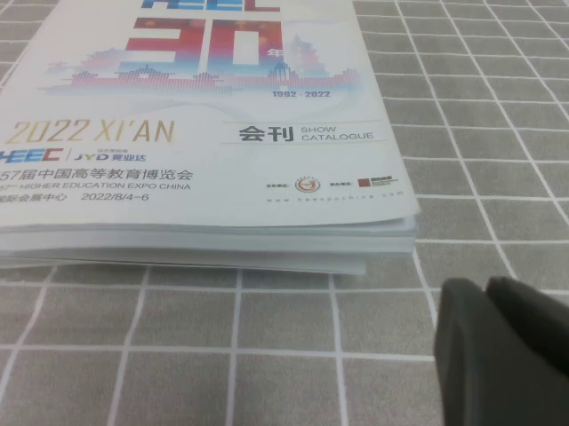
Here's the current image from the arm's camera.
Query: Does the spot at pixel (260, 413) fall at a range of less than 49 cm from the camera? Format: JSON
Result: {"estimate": true}
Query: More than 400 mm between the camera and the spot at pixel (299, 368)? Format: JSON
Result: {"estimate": false}
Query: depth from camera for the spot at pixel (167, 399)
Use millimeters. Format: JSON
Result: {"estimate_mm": 205}
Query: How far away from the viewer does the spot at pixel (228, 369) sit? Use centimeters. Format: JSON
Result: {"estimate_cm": 22}
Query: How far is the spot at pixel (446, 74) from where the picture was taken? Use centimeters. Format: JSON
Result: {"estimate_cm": 41}
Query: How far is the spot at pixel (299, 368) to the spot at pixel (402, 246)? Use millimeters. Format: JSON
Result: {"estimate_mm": 65}
